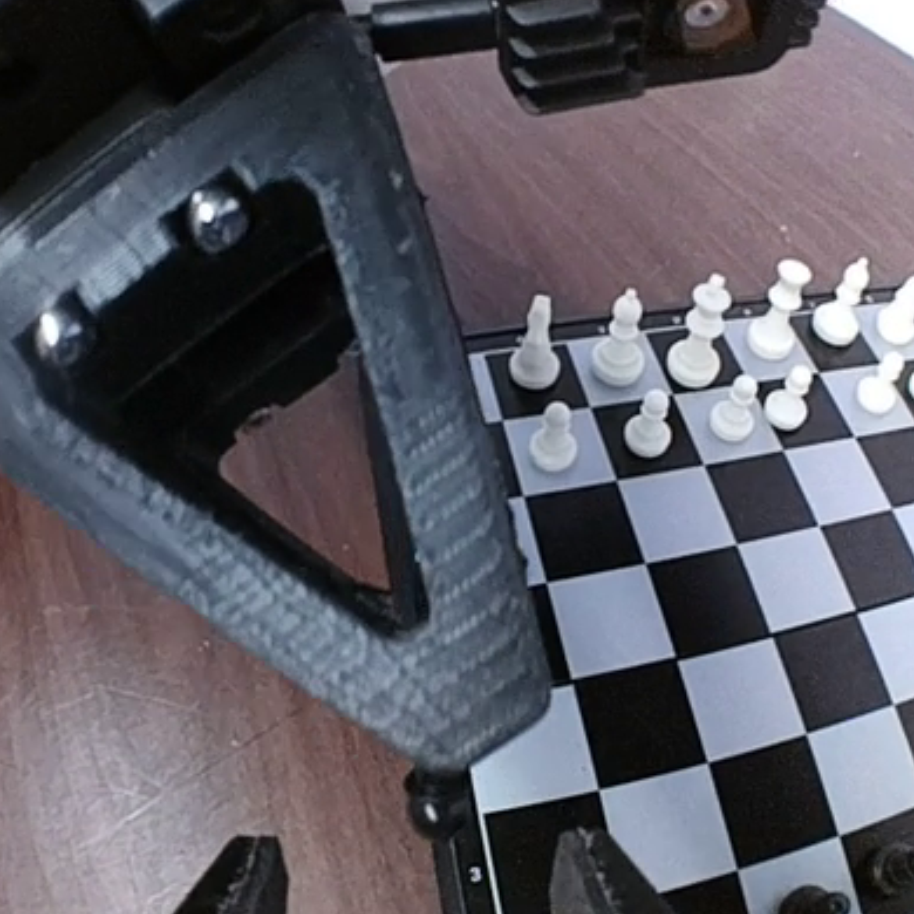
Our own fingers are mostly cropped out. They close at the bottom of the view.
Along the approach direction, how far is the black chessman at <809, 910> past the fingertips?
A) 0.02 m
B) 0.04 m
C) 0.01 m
B

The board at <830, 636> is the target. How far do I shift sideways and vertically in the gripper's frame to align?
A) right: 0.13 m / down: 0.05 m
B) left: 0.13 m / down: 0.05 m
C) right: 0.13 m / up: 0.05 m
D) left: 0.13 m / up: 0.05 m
A

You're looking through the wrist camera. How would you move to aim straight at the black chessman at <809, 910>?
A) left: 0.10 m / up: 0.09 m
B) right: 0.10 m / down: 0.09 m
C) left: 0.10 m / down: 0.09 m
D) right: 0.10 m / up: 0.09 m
B

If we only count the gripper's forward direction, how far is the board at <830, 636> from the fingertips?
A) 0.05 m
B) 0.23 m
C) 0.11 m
C

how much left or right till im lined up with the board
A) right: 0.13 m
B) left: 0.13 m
A

